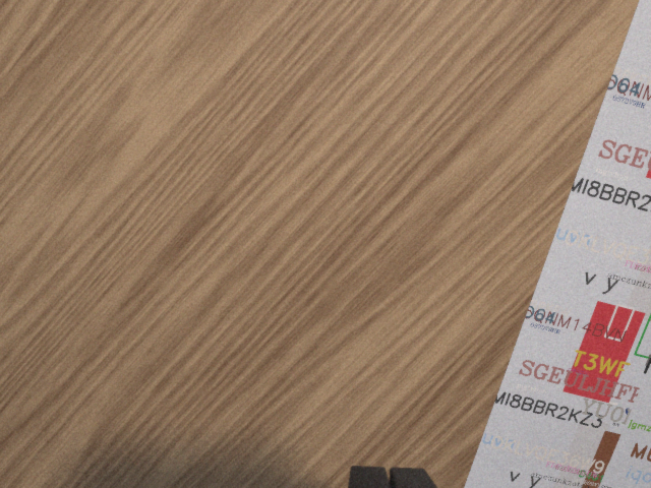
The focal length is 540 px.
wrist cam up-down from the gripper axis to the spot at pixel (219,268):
1.7 centimeters up
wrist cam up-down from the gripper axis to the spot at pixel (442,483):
7.0 centimeters down
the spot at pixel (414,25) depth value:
17.4 centimeters
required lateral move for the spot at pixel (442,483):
Right
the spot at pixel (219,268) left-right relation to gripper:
Left
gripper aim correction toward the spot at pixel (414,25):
1.4 centimeters to the right / 9.8 centimeters up
